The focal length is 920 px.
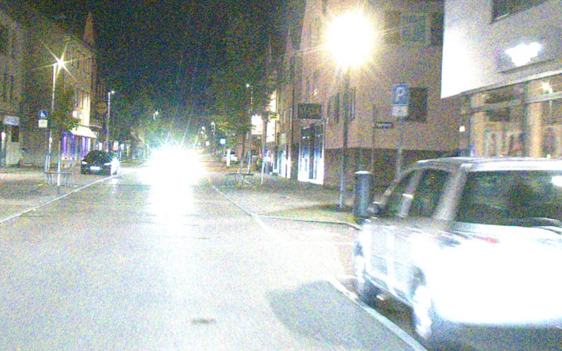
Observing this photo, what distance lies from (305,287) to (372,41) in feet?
88.6

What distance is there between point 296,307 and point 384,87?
2819 centimetres

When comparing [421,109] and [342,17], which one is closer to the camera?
[421,109]

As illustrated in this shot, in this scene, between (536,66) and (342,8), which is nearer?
(536,66)

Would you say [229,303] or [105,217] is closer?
[229,303]

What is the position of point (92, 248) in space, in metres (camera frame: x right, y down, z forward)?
(-3.13, 1.16, 15.10)

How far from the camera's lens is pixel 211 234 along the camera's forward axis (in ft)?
59.7

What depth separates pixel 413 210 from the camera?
8.67 meters

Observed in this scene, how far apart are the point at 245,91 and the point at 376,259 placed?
31.6 metres

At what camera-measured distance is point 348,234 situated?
1911 cm

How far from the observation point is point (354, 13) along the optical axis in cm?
3881

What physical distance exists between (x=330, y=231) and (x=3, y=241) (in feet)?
23.3

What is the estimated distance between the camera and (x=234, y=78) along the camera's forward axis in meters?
40.2

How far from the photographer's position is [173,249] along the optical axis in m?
15.0

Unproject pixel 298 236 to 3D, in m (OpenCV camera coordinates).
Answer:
(0.33, 1.13, 18.18)

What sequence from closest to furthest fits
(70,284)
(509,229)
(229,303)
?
(509,229), (229,303), (70,284)

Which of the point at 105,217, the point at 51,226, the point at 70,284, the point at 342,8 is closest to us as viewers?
the point at 70,284

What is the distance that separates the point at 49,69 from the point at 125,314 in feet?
194

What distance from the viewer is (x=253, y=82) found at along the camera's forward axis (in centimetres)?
4125

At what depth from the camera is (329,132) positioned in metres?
43.9

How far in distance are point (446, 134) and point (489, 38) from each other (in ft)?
49.3

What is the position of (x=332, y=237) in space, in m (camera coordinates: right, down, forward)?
(1.00, 1.15, 18.27)

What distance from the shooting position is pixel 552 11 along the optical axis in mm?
19093
